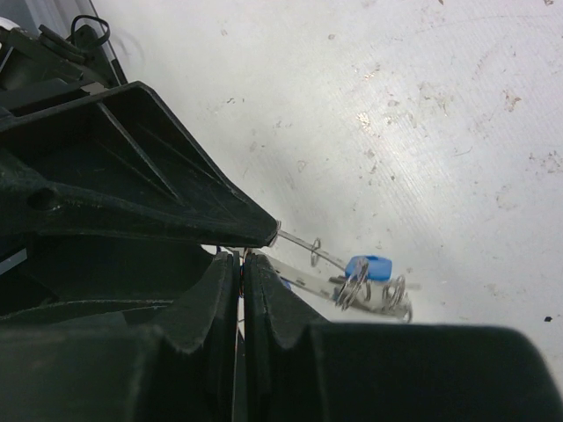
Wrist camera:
[request] Tell me the distance from the viewpoint to the point at (471, 207). Answer in m.
[reply] The photo places the point at (471, 207) at a depth of 0.384 m.
[request] How much farther off is the point at (492, 111) than the point at (132, 253)? Answer in m.
[reply] Behind the point at (132, 253), at a greater camera distance, sits the point at (492, 111), by 0.222 m.
[request] Is the camera closer to the point at (168, 256) than to the point at (86, 134)?
[reply] No
[request] Is the point at (530, 194) nearer than 0.2 m to the camera or not?
[reply] No
[request] Estimate how far from the lens the point at (20, 254) is. Answer in m.
[reply] Along the camera's viewing axis, the point at (20, 254) is 0.143 m out.
[request] How far would I have to move to get from the point at (492, 111) to the point at (530, 194) in a straight line? Answer in m.
[reply] Taking depth into account, the point at (492, 111) and the point at (530, 194) are 0.086 m apart.
[request] Distance, the point at (132, 253) to the point at (20, 254)? Answer in m.
[reply] The distance of the point at (132, 253) from the point at (20, 254) is about 0.043 m.
